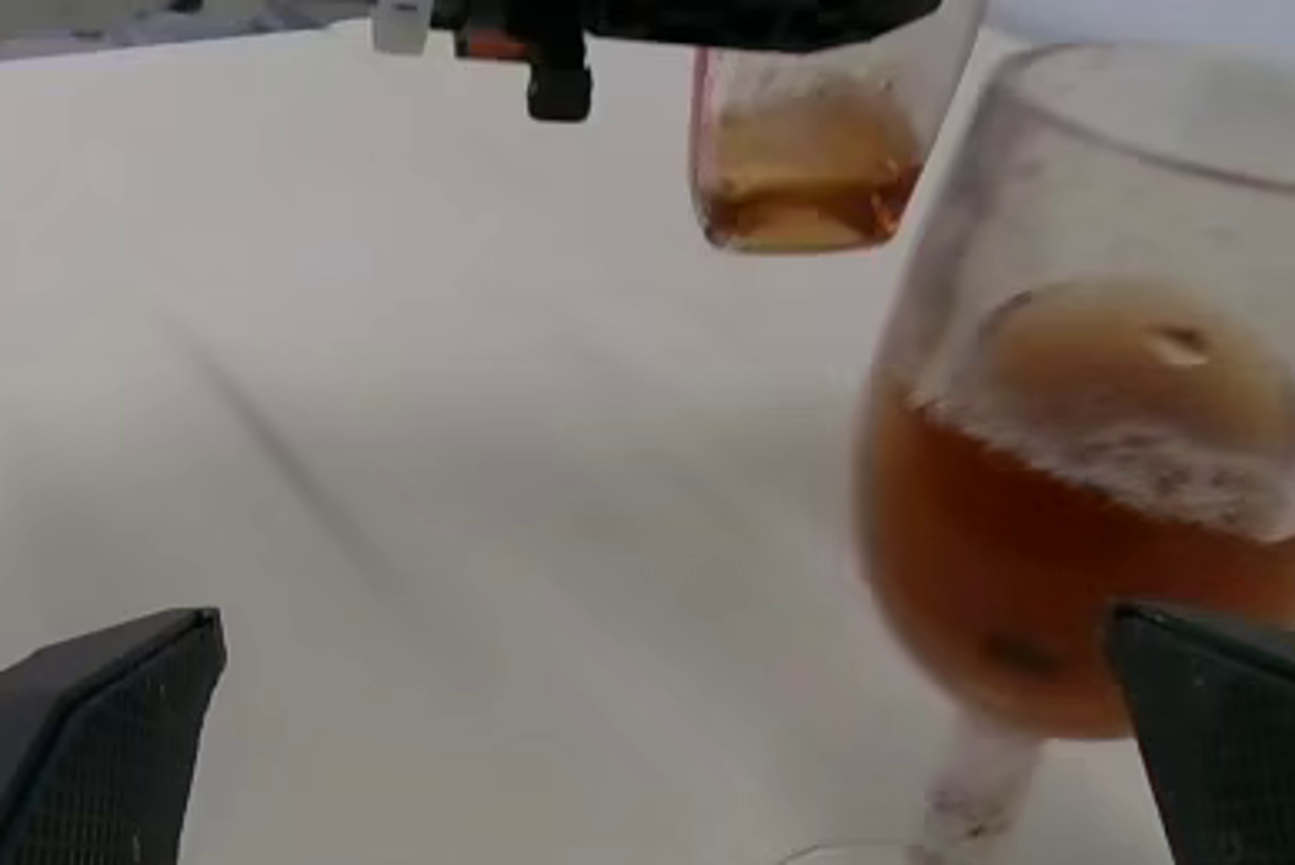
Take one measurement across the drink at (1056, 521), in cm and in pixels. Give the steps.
Physical span ≈ 6.1 cm
Opposite edges: (892, 620), (1290, 381)
Apparent span = √((1290 − 892)² + (620 − 381)²) = 464 px
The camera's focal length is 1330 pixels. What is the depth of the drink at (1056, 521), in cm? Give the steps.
Depth = focal length × physical span / apparent span = 1330 × 6.1 / 464 = 17.5 cm
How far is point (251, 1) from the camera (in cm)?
27.1
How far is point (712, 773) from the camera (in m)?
0.295
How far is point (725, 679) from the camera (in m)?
0.318
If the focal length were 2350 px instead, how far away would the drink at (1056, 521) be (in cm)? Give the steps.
Depth = focal length × physical span / apparent span = 2350 × 6.1 / 464 = 30.9 cm
